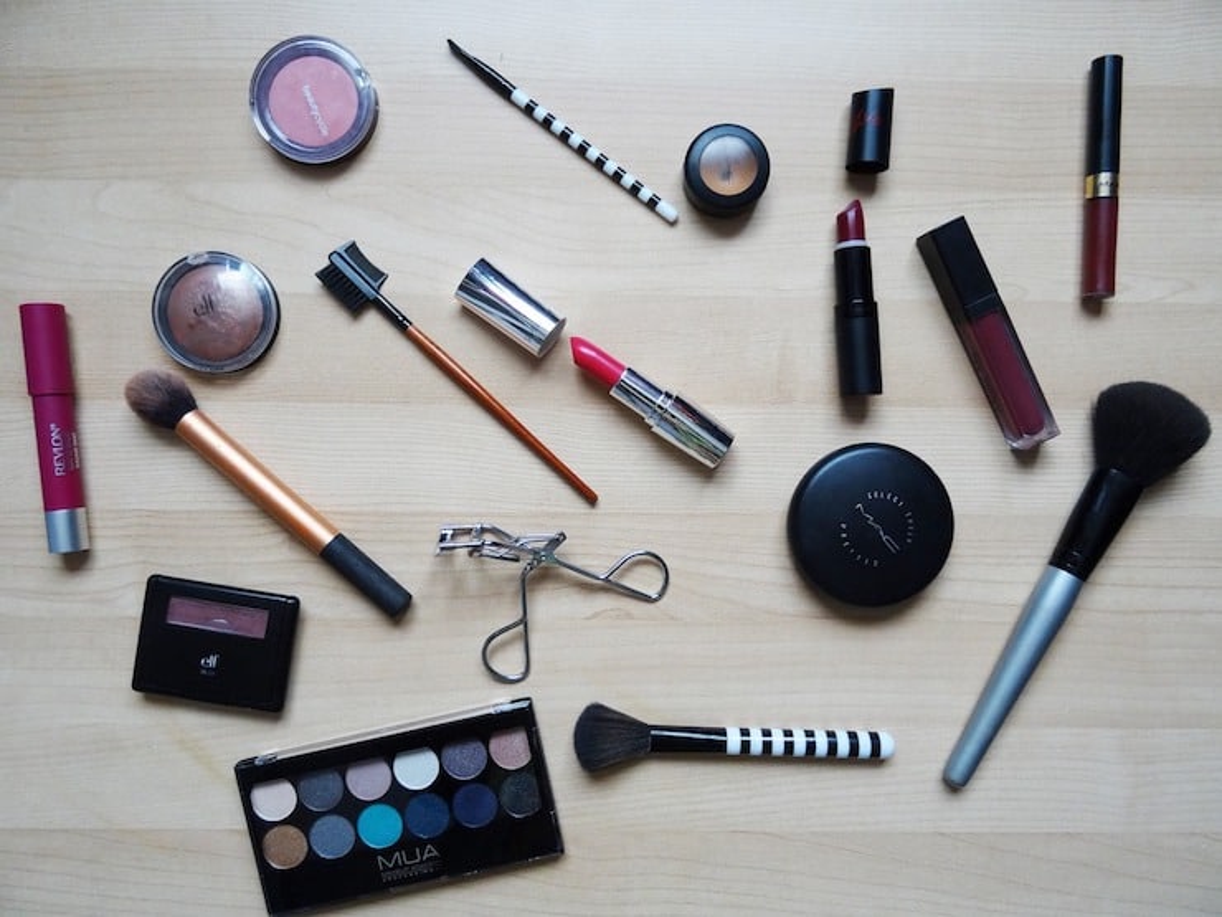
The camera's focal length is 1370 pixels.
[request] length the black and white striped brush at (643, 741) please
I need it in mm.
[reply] 145 millimetres
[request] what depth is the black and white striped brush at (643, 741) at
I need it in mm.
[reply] 619 millimetres
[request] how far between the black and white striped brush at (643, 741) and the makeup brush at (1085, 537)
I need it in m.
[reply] 0.221 metres
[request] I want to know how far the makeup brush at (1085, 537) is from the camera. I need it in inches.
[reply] 24.5 inches
